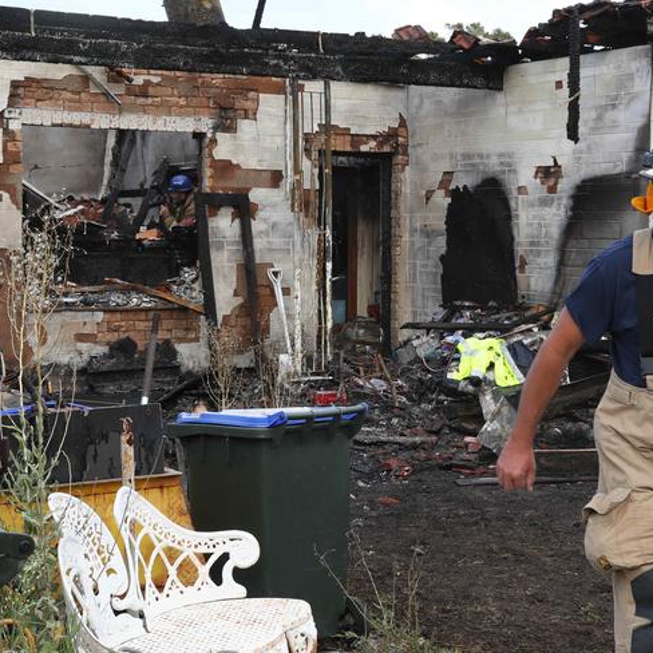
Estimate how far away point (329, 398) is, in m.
10.86
